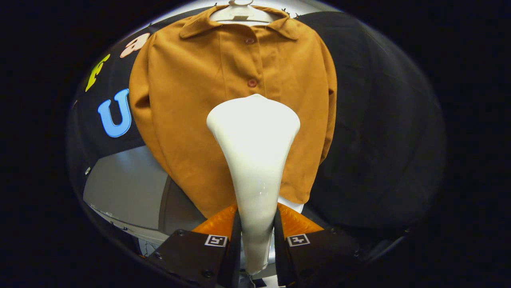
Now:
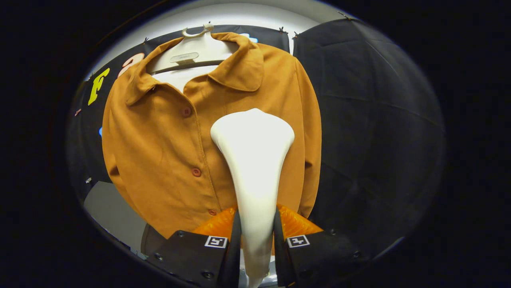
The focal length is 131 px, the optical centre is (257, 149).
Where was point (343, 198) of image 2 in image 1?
[348, 150]
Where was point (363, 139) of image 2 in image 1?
[362, 98]
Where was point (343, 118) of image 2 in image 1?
[343, 80]
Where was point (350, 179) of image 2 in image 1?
[352, 132]
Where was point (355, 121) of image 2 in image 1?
[354, 83]
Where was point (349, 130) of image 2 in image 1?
[349, 90]
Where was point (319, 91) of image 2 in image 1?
hidden
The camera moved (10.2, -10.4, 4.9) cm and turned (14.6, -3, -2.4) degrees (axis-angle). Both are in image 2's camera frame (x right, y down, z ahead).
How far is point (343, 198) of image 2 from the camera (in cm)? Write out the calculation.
In image 1: (348, 150)
Lens distortion: too large to triangulate
Depth by eye ≈ 51.1 cm
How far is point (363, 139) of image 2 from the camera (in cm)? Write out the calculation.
In image 1: (362, 98)
Lens distortion: too large to triangulate
Depth by eye ≈ 42.9 cm
